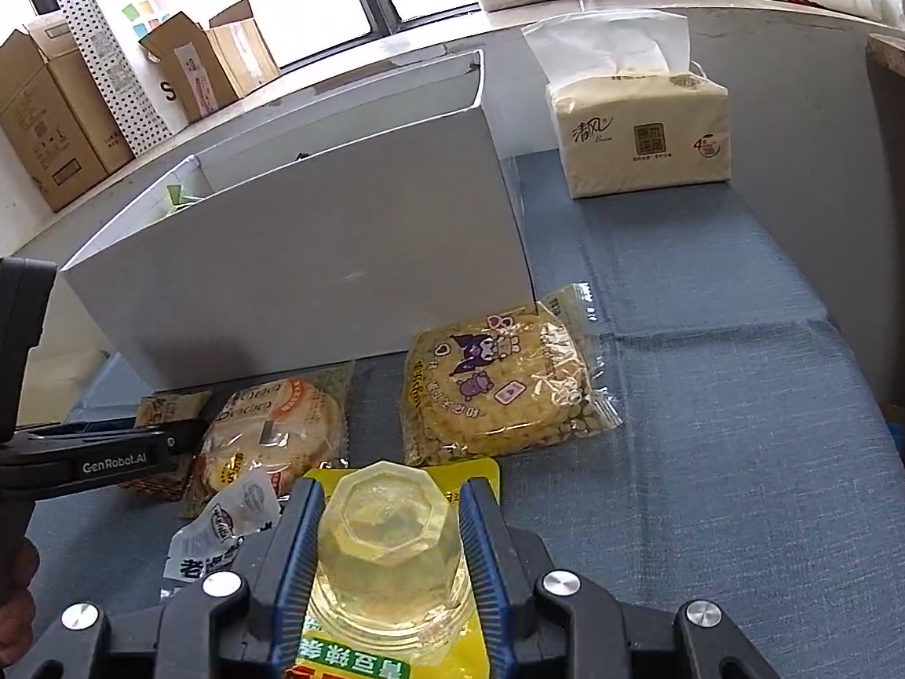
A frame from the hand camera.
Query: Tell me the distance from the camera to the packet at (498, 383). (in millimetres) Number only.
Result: 205
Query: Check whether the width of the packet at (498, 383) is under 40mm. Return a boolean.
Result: False
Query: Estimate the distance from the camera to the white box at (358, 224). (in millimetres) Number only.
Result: 217
